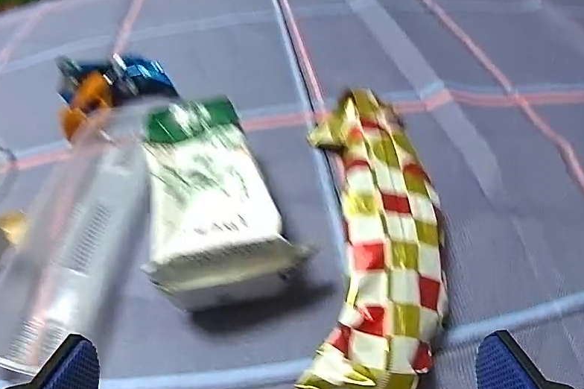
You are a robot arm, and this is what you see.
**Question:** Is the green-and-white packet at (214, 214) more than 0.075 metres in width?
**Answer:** nope

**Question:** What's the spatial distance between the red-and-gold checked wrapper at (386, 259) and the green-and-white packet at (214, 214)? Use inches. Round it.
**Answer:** The straight-line distance between the red-and-gold checked wrapper at (386, 259) and the green-and-white packet at (214, 214) is 3 inches.

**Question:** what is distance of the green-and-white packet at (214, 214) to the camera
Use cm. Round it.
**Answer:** In this image, the depth of the green-and-white packet at (214, 214) is roughly 18 centimetres.

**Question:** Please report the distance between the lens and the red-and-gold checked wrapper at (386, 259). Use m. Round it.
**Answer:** In camera coordinates, the red-and-gold checked wrapper at (386, 259) has a depth of 0.16 metres.

